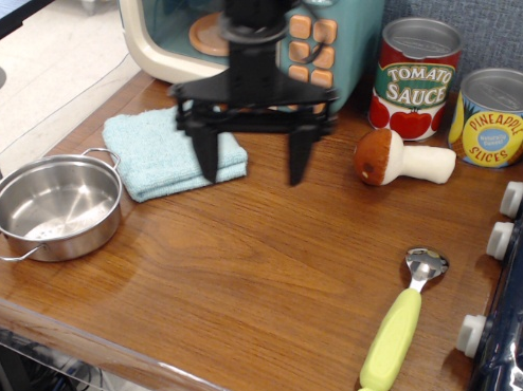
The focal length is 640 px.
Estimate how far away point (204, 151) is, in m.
0.412
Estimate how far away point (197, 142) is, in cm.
40.6
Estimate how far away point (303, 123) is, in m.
0.394
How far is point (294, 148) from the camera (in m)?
0.405
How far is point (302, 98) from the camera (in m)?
0.386
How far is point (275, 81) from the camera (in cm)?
37.5
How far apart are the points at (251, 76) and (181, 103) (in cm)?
5.2
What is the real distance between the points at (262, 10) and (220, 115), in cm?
8.3
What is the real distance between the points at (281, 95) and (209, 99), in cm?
4.3
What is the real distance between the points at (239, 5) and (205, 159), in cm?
10.5
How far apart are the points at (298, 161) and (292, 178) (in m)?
0.016
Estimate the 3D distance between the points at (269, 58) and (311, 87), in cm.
4.2
